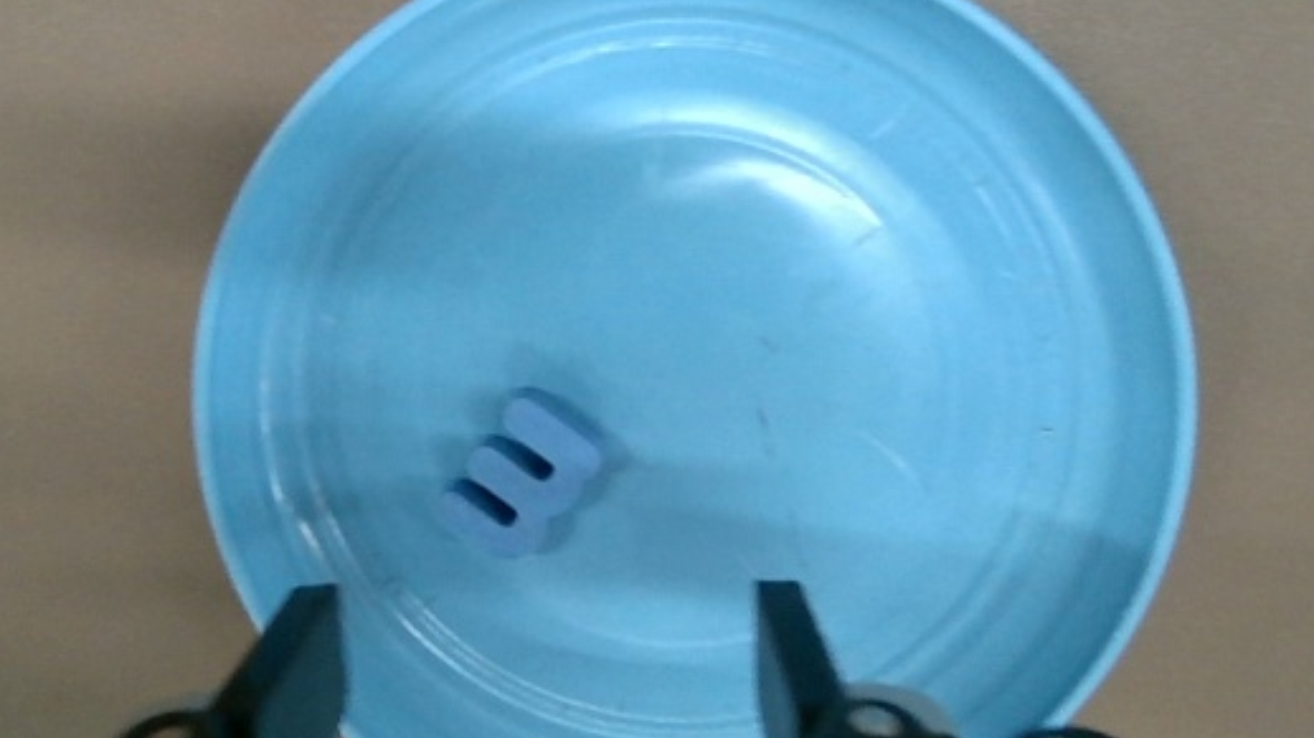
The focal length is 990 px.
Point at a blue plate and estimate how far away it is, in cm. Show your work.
Pixel: (734, 188)
Edges: (229, 563), (1142, 194)
Size in the image = sqrt((1142 - 229)^2 + (563 - 194)^2) = 985 px
Real size: about 19.4 cm
Depth = focal length * real size / size in the image = 990 * 19.4 / 985 = 19.5 cm
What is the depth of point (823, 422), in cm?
20.7
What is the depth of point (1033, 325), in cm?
19.3
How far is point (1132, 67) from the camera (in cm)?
19.5
